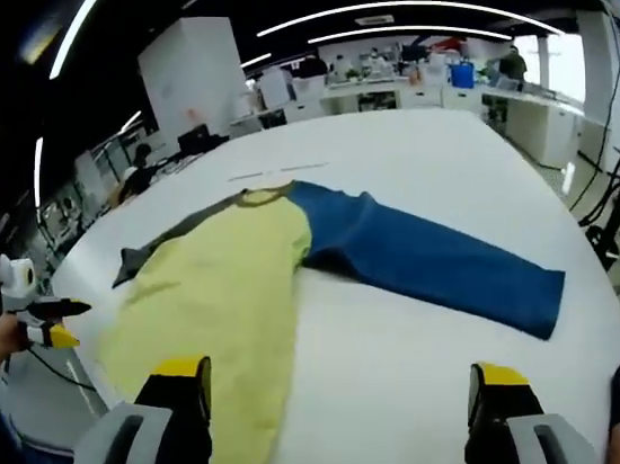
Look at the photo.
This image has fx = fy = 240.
- How far does pixel (403, 261) lie from the point of view of this shot?
[a] 23 cm
[b] 5 cm
[c] 11 cm
- a
- Pixel (168, 234) from pixel (184, 229), distance?
[a] 4 cm
[b] 1 cm
[c] 8 cm
[d] 2 cm
- a
- Range to pixel (184, 229)?
[a] 45 cm
[b] 22 cm
- a
